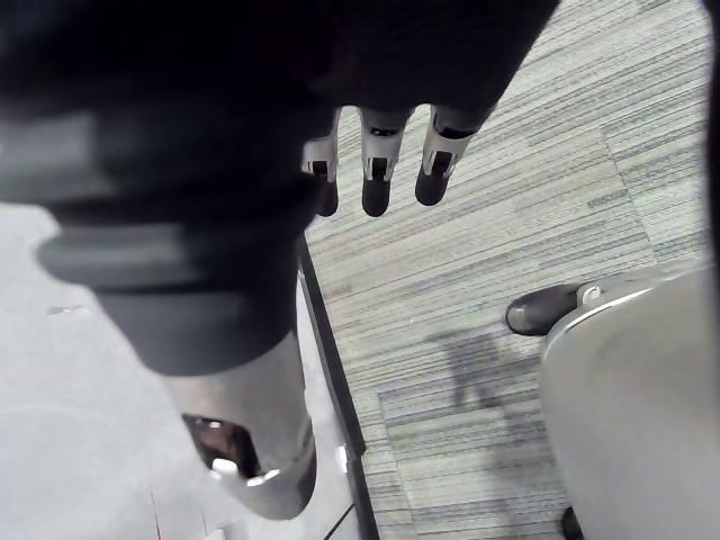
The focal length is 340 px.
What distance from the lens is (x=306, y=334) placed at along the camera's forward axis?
659mm

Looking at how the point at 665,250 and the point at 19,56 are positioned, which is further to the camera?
the point at 665,250

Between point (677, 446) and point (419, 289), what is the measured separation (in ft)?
1.73

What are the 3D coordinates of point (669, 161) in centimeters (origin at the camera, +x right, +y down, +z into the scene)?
(49.1, -18.6, 51.0)

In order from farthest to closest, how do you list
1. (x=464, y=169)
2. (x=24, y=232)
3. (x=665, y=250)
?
(x=464, y=169), (x=665, y=250), (x=24, y=232)

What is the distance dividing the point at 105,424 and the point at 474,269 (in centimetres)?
56.1

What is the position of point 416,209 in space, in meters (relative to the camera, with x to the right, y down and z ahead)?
(0.132, -0.145, 0.668)

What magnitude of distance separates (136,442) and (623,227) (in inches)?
27.74

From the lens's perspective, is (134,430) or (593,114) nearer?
(134,430)

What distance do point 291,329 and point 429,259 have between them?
607 mm

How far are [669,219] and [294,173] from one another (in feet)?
2.21

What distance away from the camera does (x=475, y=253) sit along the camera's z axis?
612 mm

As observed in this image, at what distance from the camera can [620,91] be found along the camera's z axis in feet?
1.79

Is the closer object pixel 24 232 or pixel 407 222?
pixel 24 232

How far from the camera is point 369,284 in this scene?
27.32 inches

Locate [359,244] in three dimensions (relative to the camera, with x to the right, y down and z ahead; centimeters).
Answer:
(2.0, -8.1, 71.3)

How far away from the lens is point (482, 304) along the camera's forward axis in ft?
1.96

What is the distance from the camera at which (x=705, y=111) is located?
0.50m

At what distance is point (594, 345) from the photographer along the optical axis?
6.84 inches

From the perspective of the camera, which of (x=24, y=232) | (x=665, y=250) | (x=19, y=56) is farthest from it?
(x=665, y=250)

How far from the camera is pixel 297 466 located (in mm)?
77

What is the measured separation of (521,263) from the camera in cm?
57.9

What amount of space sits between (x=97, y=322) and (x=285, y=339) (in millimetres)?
353
